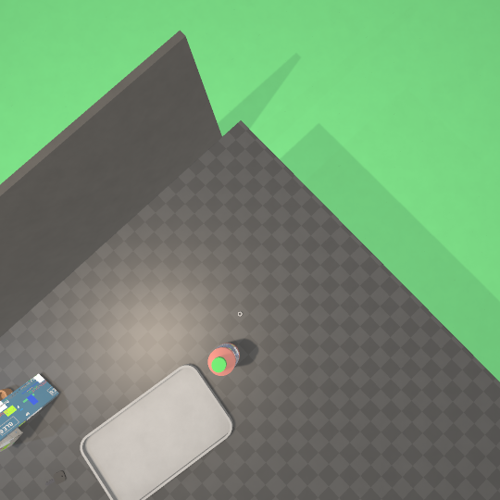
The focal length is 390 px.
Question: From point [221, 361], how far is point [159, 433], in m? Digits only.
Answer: 0.276

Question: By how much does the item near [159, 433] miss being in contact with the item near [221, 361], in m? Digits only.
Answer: 0.045

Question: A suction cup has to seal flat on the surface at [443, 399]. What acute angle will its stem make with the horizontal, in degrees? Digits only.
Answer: 90

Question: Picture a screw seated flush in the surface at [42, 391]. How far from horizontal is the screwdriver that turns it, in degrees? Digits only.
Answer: 42

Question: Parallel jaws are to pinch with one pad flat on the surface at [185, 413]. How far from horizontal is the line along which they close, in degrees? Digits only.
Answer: 90

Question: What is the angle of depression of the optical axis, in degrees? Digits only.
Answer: 82

